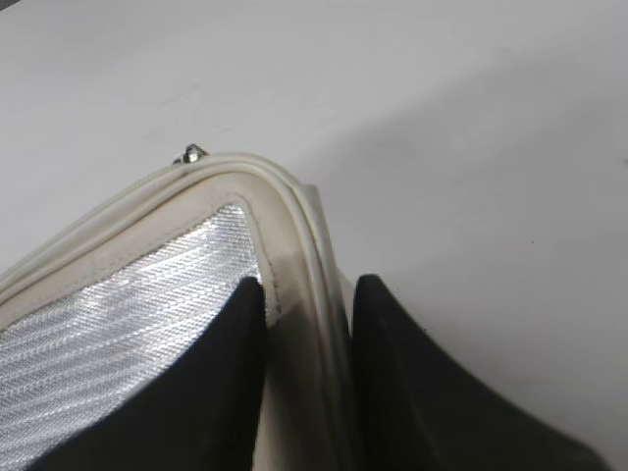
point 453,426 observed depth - 6.3 cm
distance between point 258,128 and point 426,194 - 12.2 cm
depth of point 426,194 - 24.6 cm
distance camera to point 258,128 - 30.9 cm
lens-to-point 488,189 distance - 23.5 cm
